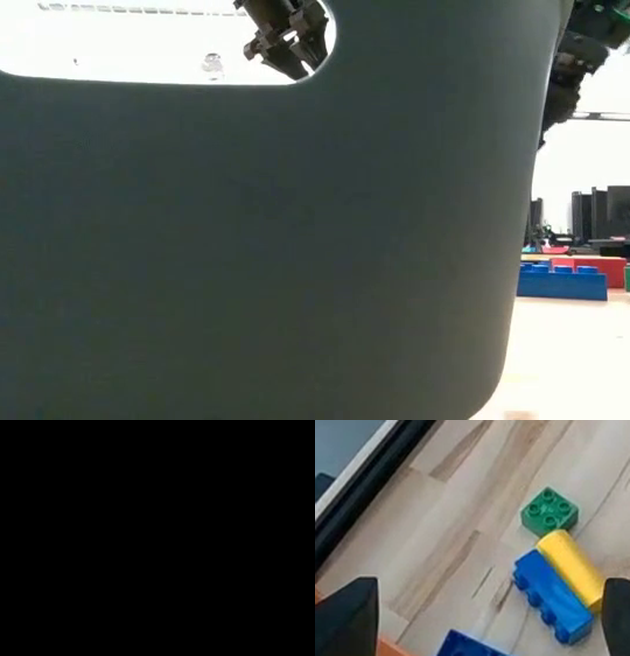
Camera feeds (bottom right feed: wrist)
Quick one: depth of point (339, 602), in mm? Number only.

90

What's the distance to point (387, 592) from the camera position, in mm? Number only.

403

Camera distance of point (622, 549), in mm? Number only.

392

